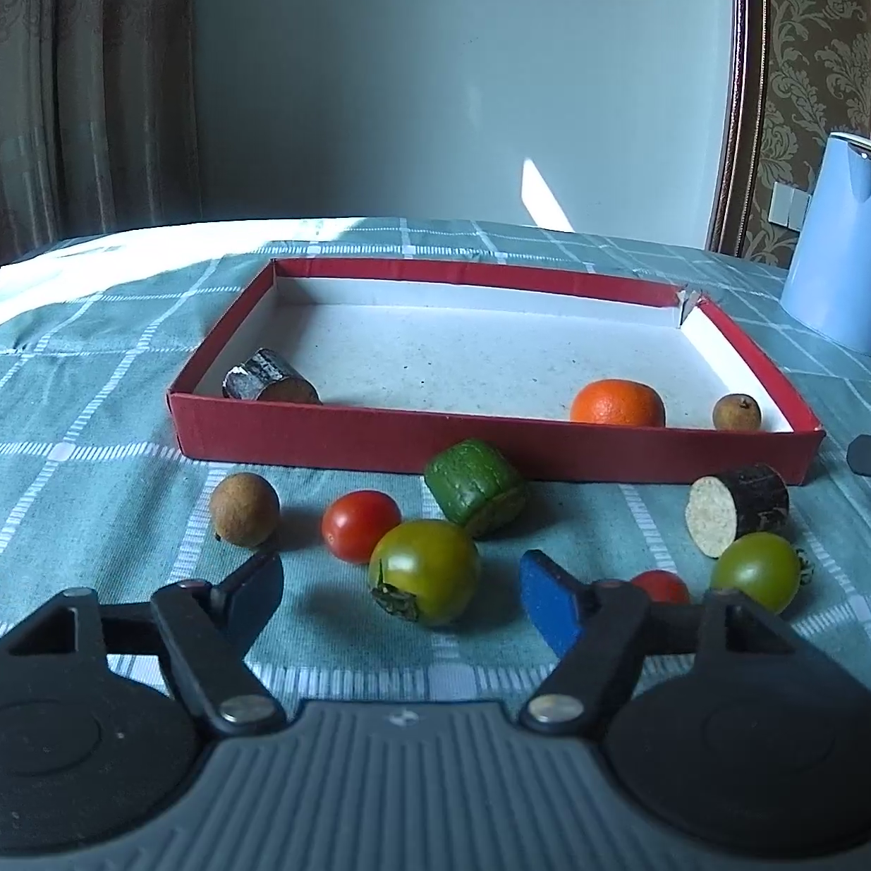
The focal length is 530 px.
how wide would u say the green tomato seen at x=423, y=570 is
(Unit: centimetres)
3.2 centimeters
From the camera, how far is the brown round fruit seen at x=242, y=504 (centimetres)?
17.0 centimeters
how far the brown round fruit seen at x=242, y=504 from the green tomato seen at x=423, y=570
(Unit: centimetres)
6.7 centimeters
